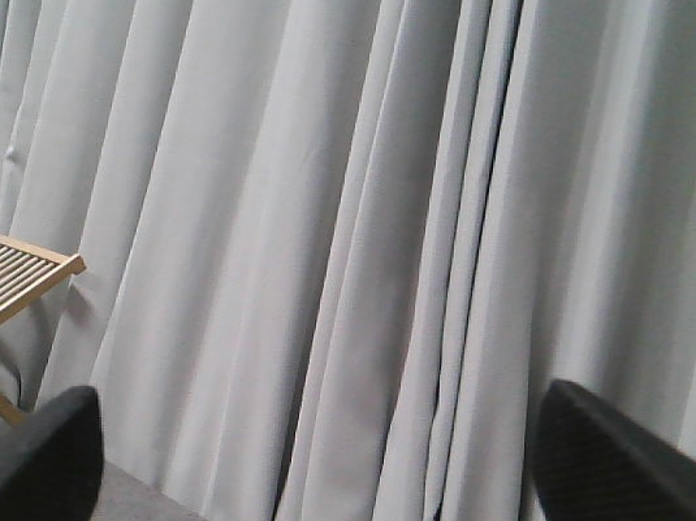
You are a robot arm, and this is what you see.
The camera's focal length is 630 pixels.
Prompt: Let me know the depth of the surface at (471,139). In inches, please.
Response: 25.4

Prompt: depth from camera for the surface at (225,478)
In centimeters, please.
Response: 78.2

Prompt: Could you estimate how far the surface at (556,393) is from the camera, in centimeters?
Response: 11.1

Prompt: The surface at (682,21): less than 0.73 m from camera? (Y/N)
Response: Y

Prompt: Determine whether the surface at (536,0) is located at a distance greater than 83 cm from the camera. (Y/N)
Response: N

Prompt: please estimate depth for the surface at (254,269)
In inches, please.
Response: 31.0

